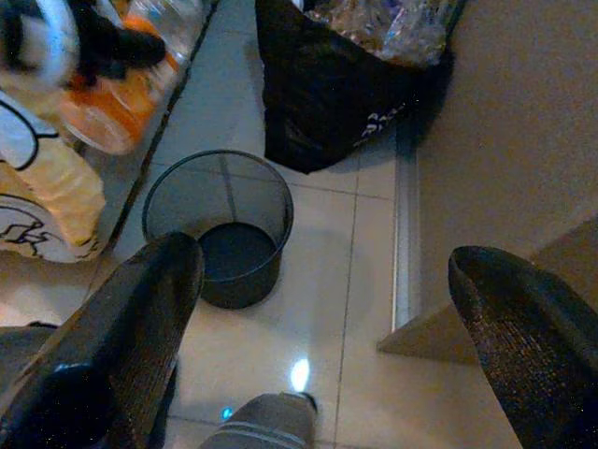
Operator: Depth reading at the point at [266, 41]?
Robot: Its depth is about 85.2 centimeters.
Operator: Depth reading at the point at [184, 414]?
Robot: Its depth is about 68.2 centimeters.
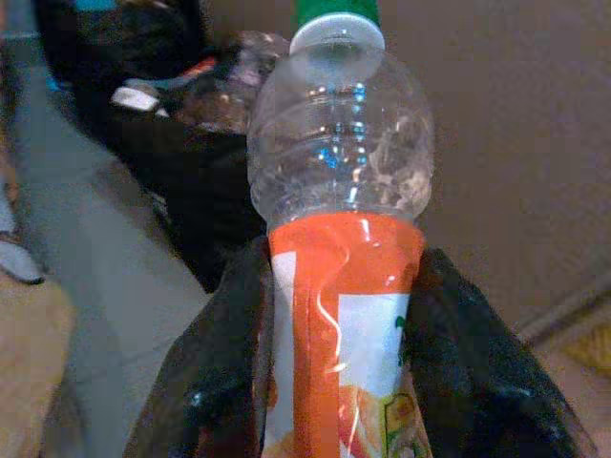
Operator: Depth reading at the point at [299, 364]?
Robot: Its depth is about 8.2 centimeters.
Operator: Depth reading at the point at [327, 341]?
Robot: Its depth is about 8.0 centimeters.
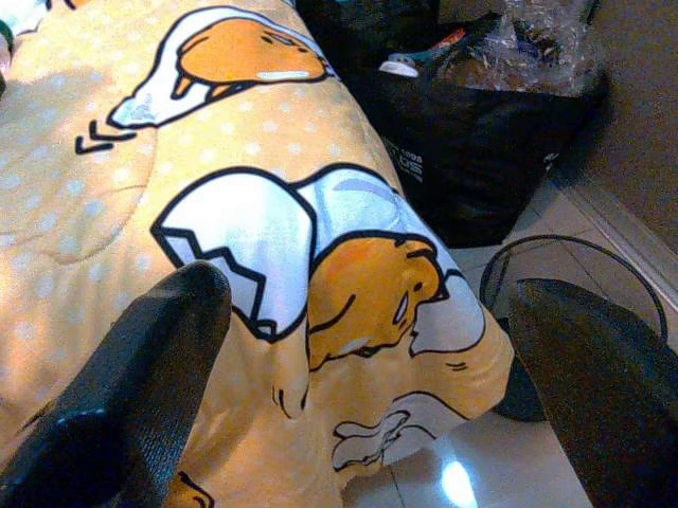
Operator: Depth reading at the point at [349, 157]?
Robot: Its depth is about 31.8 centimeters.
Operator: Depth reading at the point at [557, 354]?
Robot: Its depth is about 8.5 centimeters.
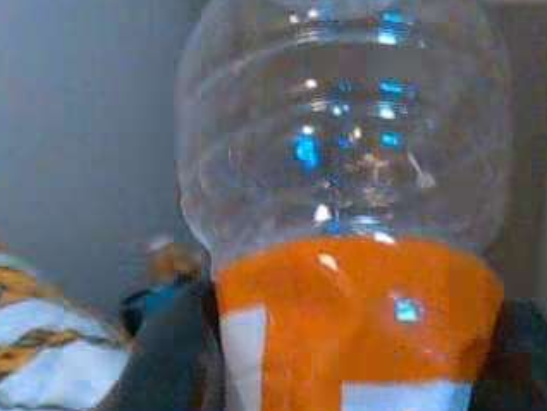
Operator: Depth reading at the bottle seen at [346, 305]?
Robot: Its depth is about 7.8 centimeters.
Operator: Depth reading at the point at [324, 262]?
Robot: Its depth is about 7.9 centimeters.
